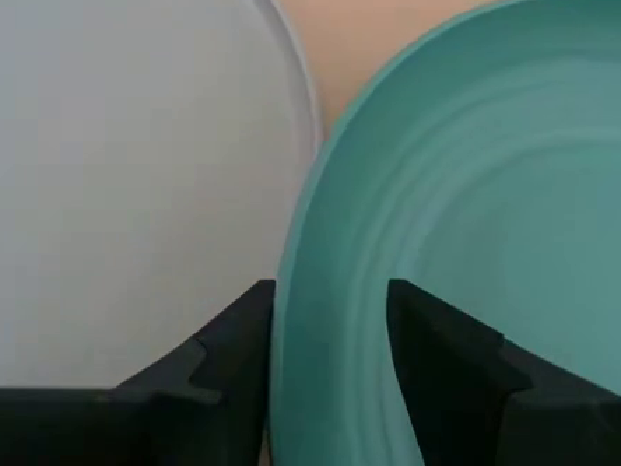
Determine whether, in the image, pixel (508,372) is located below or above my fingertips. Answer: below
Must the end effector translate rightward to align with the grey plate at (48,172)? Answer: no
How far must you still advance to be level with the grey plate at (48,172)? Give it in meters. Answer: 0.034 m
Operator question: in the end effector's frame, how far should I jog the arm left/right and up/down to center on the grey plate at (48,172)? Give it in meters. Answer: left: 0.082 m and up: 0.022 m
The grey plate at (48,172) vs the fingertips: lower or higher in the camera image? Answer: higher
